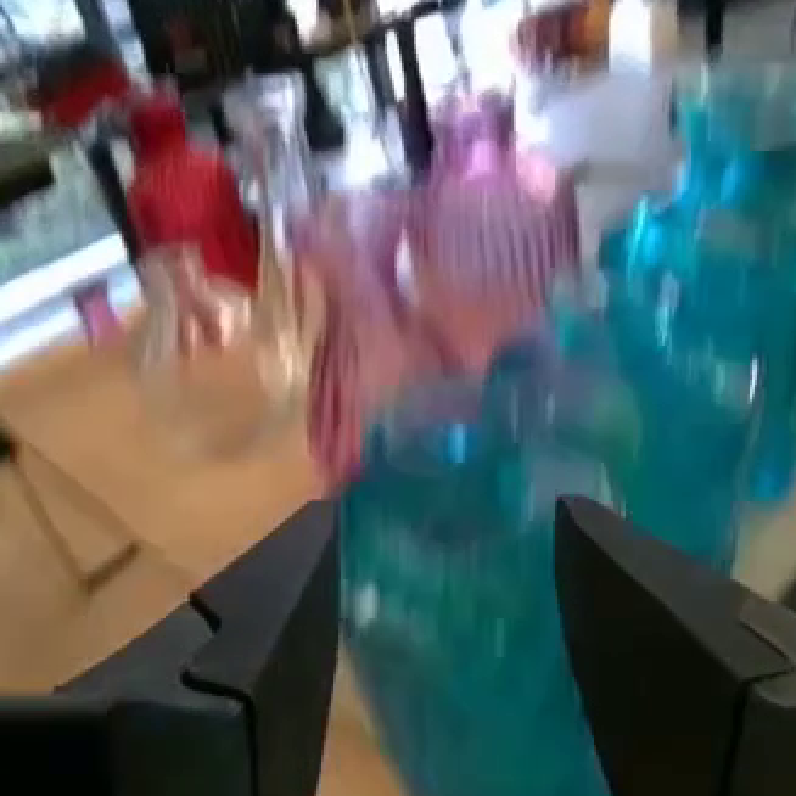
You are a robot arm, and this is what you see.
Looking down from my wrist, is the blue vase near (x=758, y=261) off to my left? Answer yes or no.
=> no
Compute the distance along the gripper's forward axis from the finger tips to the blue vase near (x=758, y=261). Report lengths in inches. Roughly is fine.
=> Roughly 4 in.
